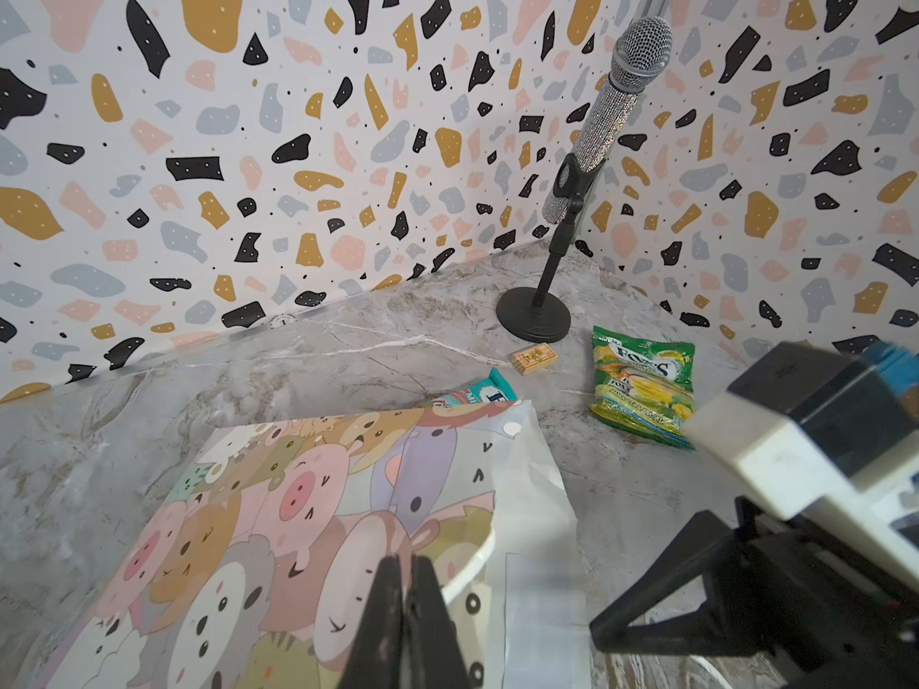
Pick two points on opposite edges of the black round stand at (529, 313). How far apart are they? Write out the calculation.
Physical span: about 11.2 cm
Opposite edges: (499, 300), (568, 330)
Span in pixels = sqrt((568 - 499)^2 + (330 - 300)^2) = 75 px
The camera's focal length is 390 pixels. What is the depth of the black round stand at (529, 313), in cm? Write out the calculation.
Distance = focal length * physical span / span in pixels = 390 * 11.2 / 75 = 58.2 cm
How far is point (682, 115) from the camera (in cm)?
61.2
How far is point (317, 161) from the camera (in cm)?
48.1
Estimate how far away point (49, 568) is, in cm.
33.3
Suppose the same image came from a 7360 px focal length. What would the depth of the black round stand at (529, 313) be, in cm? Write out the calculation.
Distance = focal length * physical span / span in pixels = 7360 * 11.2 / 75 = 1099.1 cm
